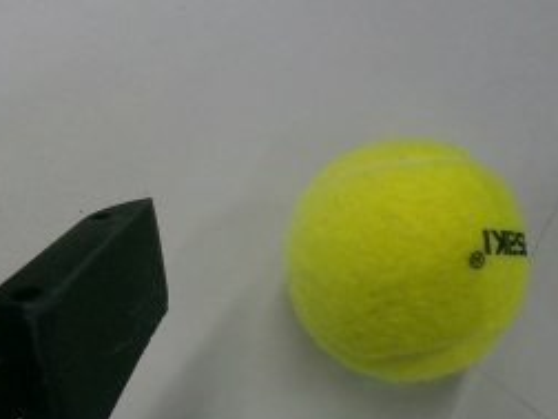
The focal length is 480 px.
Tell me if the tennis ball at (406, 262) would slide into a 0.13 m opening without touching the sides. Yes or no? Yes
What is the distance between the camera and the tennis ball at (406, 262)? 10.6 cm
